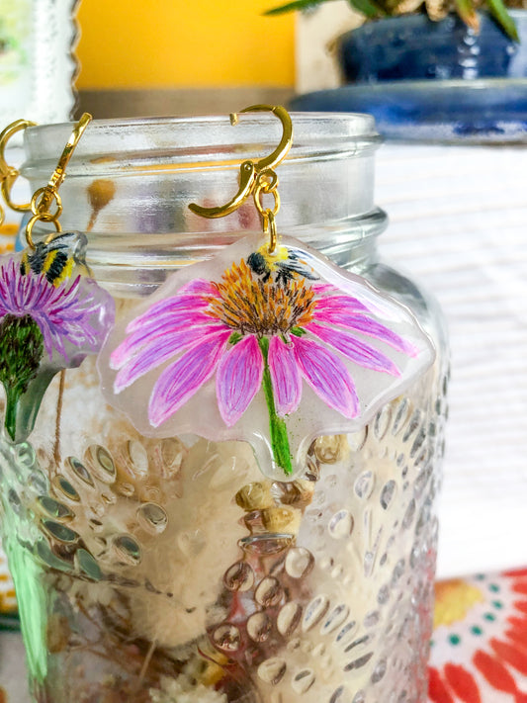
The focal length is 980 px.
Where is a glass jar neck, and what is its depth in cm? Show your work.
Location: (206, 172)
Opposite edges: (34, 190), (372, 184)
Span in the image = √((372 - 34)² + (190 - 184)²) = 338 px
Physical span ≈ 4.8 cm
Depth = focal length · physical span / span in the image = 980 · 4.8 / 338 = 13.9 cm
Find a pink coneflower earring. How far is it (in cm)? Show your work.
Location: (262, 339)
Opposite edges: (99, 363), (413, 318)
Span in the image = √((413 - 99)² + (363 - 318)²) = 317 px
Physical span ≈ 4.0 cm
Depth = focal length · physical span / span in the image = 980 · 4.0 / 317 = 12.4 cm
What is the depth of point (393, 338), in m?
0.127
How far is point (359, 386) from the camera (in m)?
0.125
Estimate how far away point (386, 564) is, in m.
0.161
